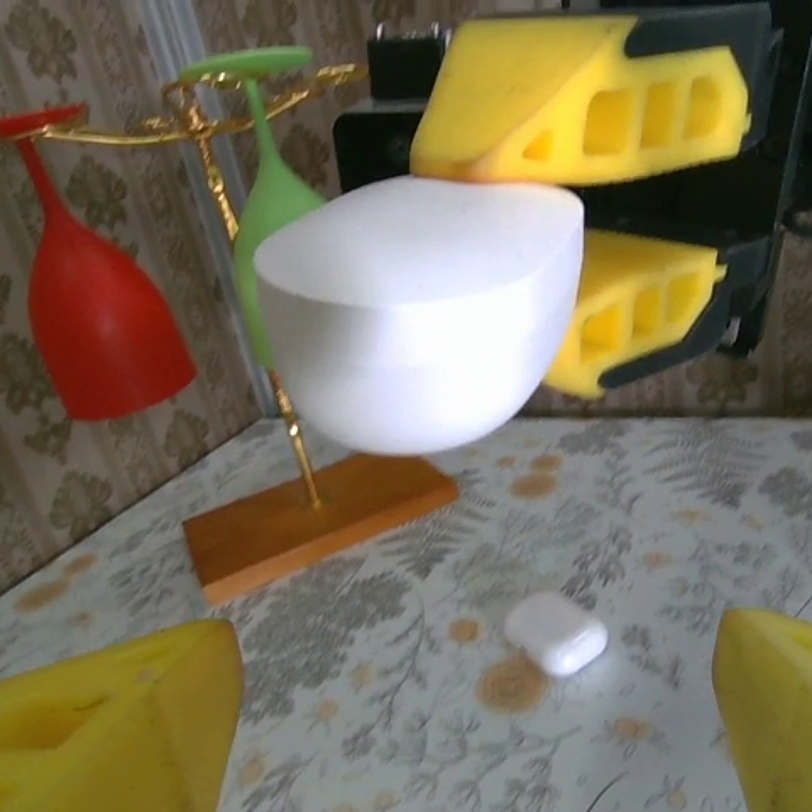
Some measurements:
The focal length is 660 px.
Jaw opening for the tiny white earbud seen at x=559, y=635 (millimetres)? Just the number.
53
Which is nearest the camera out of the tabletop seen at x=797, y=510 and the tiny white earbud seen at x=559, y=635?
tiny white earbud
